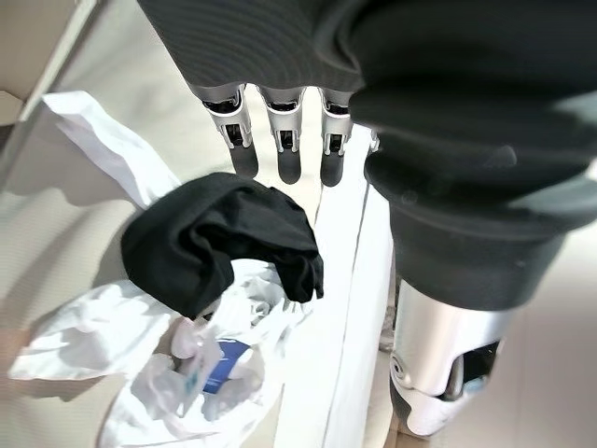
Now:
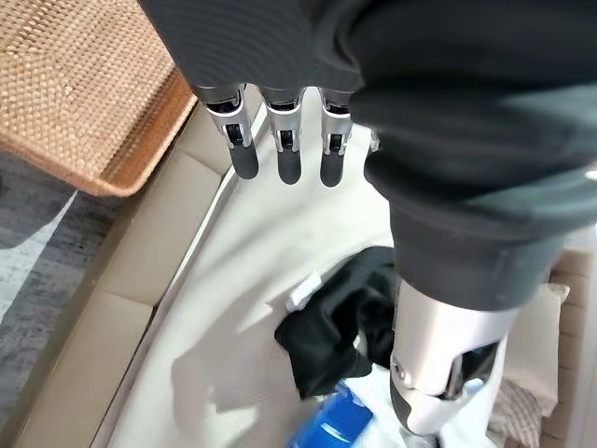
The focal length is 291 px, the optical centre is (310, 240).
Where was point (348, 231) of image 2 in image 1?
[194, 162]
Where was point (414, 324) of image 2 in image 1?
on the gripper
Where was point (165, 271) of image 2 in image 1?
out of view
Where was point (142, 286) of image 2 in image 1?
out of view
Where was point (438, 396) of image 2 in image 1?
on the gripper
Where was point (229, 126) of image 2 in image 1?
on the gripper
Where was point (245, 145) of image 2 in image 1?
on the gripper
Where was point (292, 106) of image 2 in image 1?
on the gripper
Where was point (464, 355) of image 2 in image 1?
on the gripper
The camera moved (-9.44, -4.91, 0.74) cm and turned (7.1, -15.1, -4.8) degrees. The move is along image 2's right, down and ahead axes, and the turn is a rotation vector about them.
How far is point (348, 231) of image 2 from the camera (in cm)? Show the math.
In image 1: (194, 162)
Lens distortion: small
Corrected for the turn = (194, 162) rotated by (-7.1, 15.1, 4.8) degrees = (283, 198)
Disparity in x = 283 - 348 = -65 px
Pixels from centre = 283 - 310 = -27 px
Depth = (focal length * move right - pixels from centre * move ahead) / disparity = (291 * (-9.44) - (-27) * 0.74) / (-65) = (-2747.04 - (-19.98)) / (-65) = -2727.06 / (-65) = 42.0 cm
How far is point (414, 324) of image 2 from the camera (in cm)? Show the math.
In image 1: it moves with the camera, so can't triangulate
Depth by eye ≈ 7.5 cm
